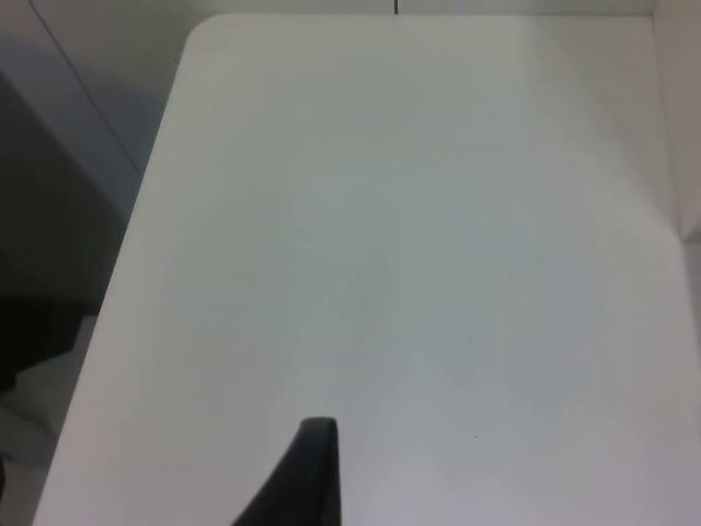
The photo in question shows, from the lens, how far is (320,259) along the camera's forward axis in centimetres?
55.8

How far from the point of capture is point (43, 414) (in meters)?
1.425

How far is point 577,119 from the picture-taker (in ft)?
1.991

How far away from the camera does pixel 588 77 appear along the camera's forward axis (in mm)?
630

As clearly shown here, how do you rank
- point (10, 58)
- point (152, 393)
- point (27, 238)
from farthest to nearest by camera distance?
point (27, 238)
point (10, 58)
point (152, 393)

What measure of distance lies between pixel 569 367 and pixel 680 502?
111 millimetres

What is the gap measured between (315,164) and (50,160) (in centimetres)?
53.8

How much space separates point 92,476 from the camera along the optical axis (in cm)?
48.5

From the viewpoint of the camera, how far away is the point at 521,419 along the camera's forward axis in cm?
48.0

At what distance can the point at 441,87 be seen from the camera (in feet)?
2.100

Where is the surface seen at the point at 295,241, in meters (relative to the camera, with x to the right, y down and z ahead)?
(-0.051, -0.028, 0.569)

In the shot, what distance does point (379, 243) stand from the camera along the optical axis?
0.561m

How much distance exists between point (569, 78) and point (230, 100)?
1.055ft

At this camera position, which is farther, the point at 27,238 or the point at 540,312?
the point at 27,238

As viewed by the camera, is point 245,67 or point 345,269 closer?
point 345,269

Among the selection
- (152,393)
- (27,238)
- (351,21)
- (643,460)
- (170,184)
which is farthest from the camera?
(27,238)

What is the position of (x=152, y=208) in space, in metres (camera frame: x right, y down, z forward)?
(-0.179, -0.059, 0.599)

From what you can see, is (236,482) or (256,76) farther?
(256,76)

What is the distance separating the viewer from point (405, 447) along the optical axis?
0.476 meters

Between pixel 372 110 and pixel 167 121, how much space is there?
19.8 centimetres

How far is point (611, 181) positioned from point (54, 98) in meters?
0.675

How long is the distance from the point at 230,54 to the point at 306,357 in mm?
346

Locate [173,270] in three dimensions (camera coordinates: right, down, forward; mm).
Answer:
(-152, -4, 565)
